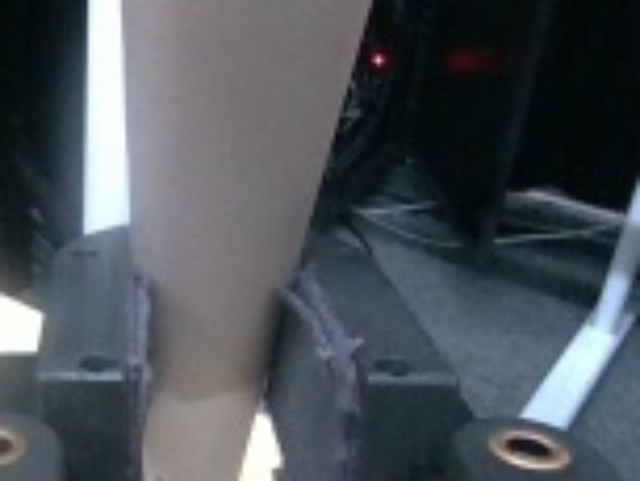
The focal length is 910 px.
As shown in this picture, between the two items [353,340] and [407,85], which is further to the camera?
[407,85]

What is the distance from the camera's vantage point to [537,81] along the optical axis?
6.537 ft

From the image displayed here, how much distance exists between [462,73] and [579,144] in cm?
28.4

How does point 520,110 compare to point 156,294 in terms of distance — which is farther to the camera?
point 520,110

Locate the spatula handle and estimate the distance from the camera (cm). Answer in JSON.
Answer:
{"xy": [257, 35], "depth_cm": 7.1}

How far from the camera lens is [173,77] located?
7.4 centimetres

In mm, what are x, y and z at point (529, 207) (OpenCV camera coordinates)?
(427, -70, 2084)

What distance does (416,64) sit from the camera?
6.790ft

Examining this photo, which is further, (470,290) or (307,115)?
(470,290)

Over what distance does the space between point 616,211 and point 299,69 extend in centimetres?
204.0

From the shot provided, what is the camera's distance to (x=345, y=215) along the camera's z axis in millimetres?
2067

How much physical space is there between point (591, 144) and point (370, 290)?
6.504 feet

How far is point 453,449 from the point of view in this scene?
0.074 meters

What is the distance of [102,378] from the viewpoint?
7.3 centimetres

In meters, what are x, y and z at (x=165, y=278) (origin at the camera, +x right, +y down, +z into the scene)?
(-0.015, 0.004, 0.089)

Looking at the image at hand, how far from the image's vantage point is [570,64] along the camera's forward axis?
1942 millimetres

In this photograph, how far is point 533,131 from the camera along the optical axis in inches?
80.44

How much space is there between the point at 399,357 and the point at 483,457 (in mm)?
11
